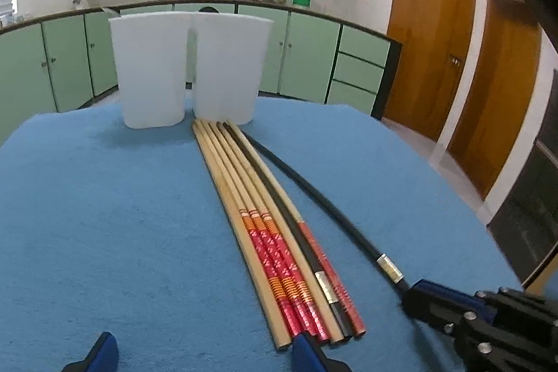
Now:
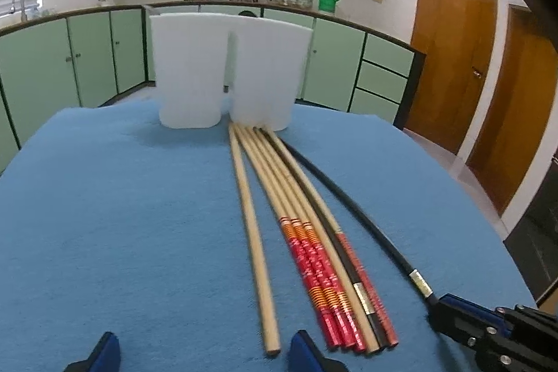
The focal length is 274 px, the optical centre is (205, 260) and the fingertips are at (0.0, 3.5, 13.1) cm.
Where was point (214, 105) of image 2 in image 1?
[177, 102]
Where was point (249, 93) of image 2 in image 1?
[211, 88]
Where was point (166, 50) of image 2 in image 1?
[124, 51]
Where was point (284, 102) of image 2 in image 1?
[246, 96]
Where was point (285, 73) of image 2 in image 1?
[247, 67]
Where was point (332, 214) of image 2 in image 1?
[293, 204]
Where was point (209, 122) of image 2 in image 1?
[172, 120]
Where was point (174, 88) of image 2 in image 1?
[136, 88]
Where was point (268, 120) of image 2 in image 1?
[231, 115]
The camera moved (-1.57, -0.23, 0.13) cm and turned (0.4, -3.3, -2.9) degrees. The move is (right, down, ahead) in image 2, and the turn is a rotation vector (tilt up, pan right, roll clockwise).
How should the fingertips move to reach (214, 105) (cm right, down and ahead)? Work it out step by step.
Same point in image 1: (177, 102)
Lens distortion: too large to triangulate
Estimated depth ≈ 24.2 cm
Right of the camera ≈ 0.9 cm
Down from the camera ≈ -15.5 cm
From the fingertips = (right, down, depth) − fingertips = (0.9, -15.5, 24.2) − (0.0, 3.5, 13.1) = (0.9, -19.0, 11.1) cm
Between the fingers? no
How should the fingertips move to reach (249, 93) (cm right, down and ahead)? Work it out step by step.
Same point in image 1: (211, 88)
Lens distortion: too large to triangulate
Estimated depth ≈ 23.3 cm
Right of the camera ≈ 4.3 cm
Down from the camera ≈ -16.6 cm
From the fingertips = (right, down, depth) − fingertips = (4.3, -16.6, 23.3) − (0.0, 3.5, 13.1) = (4.3, -20.1, 10.2) cm
Between the fingers? no
